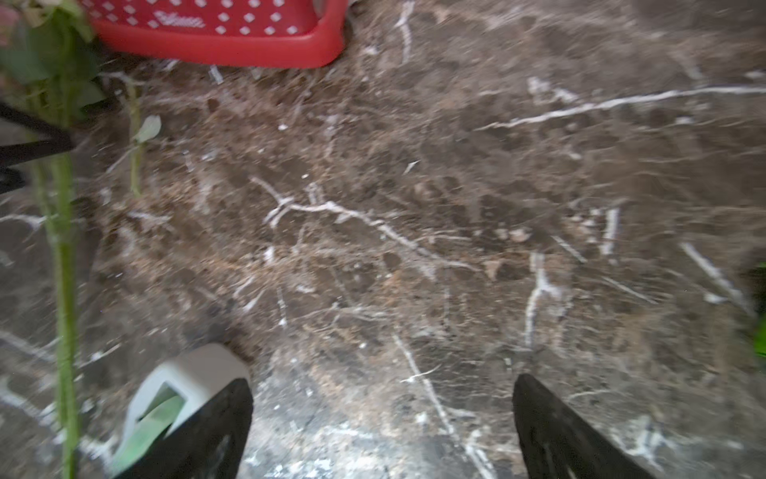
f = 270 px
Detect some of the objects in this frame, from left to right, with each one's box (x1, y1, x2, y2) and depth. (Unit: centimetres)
- red plastic basket: [80, 0, 347, 68], 23.9 cm
- bright green object: [111, 395, 185, 477], 17.9 cm

